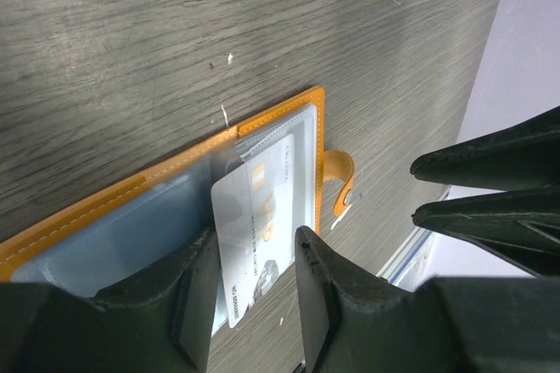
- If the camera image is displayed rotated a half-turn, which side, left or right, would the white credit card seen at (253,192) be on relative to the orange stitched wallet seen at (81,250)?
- Left.
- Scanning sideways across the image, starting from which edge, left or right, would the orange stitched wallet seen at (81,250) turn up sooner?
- Left.
